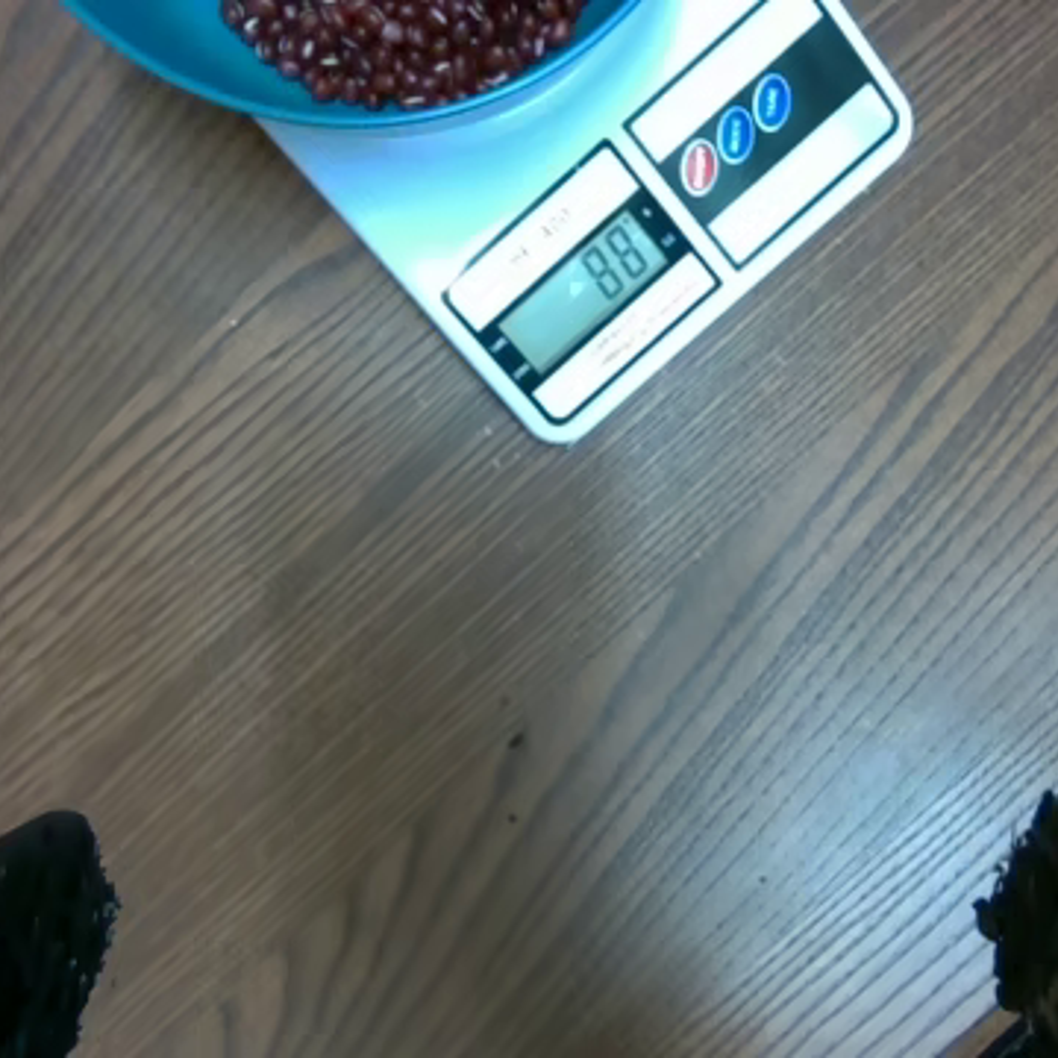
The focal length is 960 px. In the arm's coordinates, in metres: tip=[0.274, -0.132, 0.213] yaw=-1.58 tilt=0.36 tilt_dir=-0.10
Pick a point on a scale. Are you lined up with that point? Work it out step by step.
Scale: pixel (586, 210)
Spot straight below the gripper: (547, 567)
Error right in the picture ≈ 0.011 m
Error up in the picture ≈ 0.110 m
Picture right, in the arm's axes = (cos(yaw), sin(yaw)) = (cos(-1.58), sin(-1.58)) = (-0.009, -1.000)
Picture up, in the arm's axes = (-sin(yaw), cos(yaw)) = (1.000, -0.009)
Move = error right × picture right + error up × picture up = 0.011 × (-0.009, -1.000) + 0.110 × (1.000, -0.009) = (0.110, -0.012) m
Goal = tip + move = (0.274, -0.132) + (0.110, -0.012) = (0.384, -0.144) m
Length of the move = √(0.110² + (-0.012)²) = 0.111 m
Lined up (within 0.02 m)? 0.111 ≥ 0.02, so no
